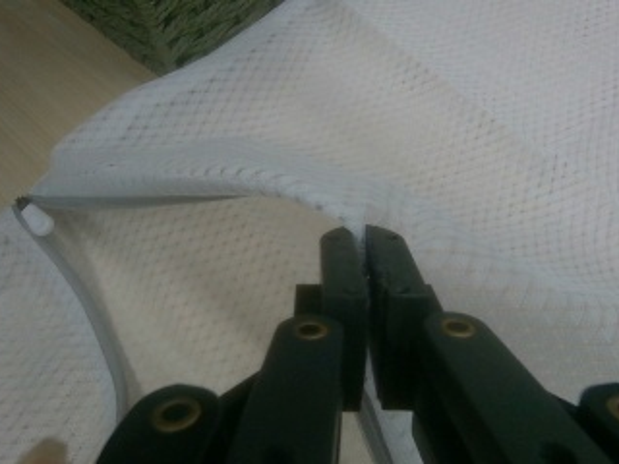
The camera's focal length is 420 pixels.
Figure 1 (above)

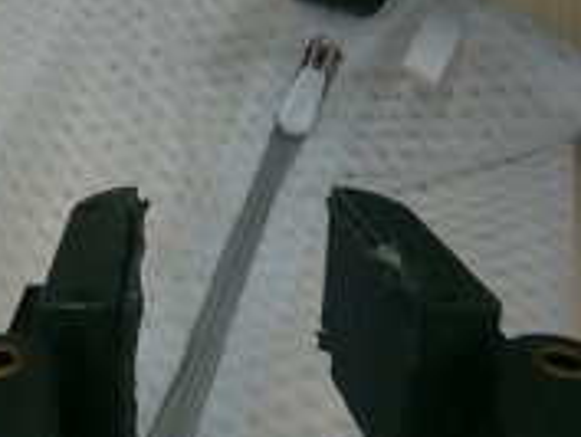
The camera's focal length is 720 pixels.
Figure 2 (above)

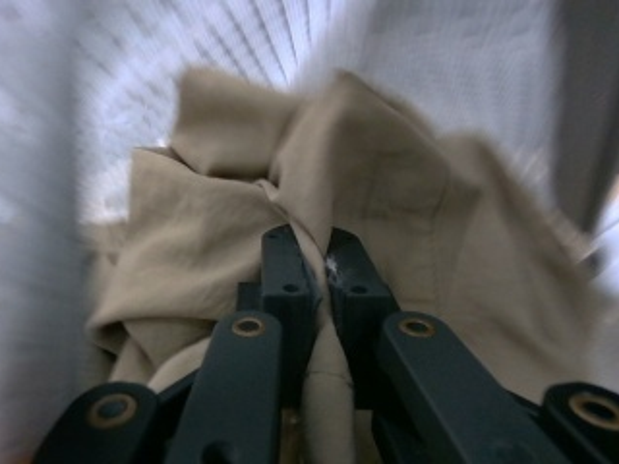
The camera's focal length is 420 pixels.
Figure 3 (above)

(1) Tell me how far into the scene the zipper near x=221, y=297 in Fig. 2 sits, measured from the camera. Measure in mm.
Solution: 185 millimetres
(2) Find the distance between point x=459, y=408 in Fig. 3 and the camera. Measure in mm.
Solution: 57 millimetres
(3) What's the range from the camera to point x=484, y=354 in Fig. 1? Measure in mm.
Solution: 62 millimetres
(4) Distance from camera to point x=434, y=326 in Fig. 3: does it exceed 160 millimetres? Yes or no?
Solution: No
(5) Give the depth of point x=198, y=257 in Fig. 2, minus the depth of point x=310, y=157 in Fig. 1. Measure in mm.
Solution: -46 millimetres
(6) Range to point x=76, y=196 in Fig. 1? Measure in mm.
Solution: 202 millimetres
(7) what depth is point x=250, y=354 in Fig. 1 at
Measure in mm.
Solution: 189 millimetres
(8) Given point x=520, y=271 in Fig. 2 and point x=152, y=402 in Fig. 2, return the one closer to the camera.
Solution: Point x=152, y=402 in Fig. 2
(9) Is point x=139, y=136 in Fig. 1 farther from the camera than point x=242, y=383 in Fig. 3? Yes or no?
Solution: Yes
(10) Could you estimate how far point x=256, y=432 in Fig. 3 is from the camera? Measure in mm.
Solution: 51 millimetres
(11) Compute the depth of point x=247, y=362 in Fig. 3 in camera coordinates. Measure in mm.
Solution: 61 millimetres
